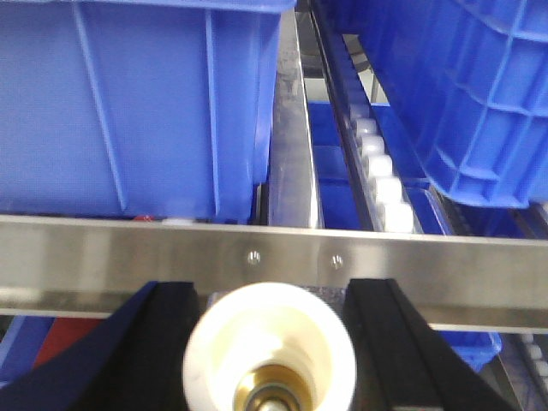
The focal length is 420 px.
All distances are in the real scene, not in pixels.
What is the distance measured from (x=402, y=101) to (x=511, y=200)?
159 millimetres

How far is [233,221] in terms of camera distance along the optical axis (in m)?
0.348

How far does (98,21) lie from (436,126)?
0.282 m

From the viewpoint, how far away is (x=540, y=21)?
26.2 cm

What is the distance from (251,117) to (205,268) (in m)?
0.107

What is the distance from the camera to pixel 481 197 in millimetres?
354

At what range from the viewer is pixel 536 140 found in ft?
1.005

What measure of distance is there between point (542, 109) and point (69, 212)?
14.22 inches

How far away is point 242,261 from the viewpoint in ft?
0.925

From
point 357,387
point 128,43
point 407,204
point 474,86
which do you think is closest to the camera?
point 357,387

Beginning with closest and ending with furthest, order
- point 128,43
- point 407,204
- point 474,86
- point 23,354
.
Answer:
point 128,43 < point 474,86 < point 407,204 < point 23,354

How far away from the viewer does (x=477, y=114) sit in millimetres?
316

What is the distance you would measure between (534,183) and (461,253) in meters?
0.103

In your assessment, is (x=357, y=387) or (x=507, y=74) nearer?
(x=357, y=387)

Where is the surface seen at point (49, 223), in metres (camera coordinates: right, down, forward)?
(-0.138, 0.024, 0.272)

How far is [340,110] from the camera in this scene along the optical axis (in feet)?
1.616

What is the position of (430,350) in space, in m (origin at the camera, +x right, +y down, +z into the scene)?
(0.032, 0.032, 0.082)

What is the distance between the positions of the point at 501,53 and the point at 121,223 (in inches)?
10.74

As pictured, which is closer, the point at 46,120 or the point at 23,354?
the point at 46,120

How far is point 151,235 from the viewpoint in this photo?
276mm

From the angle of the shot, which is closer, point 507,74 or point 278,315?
point 278,315

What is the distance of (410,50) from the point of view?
0.432m

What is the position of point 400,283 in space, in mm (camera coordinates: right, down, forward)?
(93, 67, 286)
